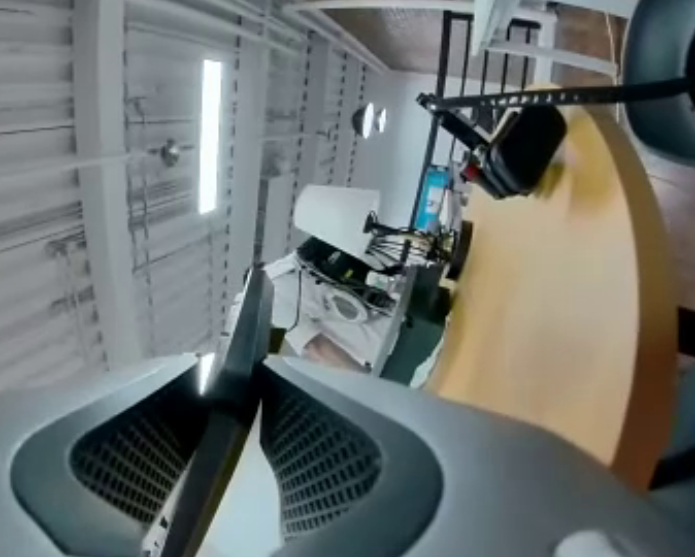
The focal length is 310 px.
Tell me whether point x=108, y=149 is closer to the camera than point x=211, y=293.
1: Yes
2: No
1
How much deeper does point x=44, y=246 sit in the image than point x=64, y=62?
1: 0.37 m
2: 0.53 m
1
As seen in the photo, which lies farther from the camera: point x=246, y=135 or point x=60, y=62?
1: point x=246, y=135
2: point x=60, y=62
1
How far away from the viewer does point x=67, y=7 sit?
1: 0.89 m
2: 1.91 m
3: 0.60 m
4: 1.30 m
1
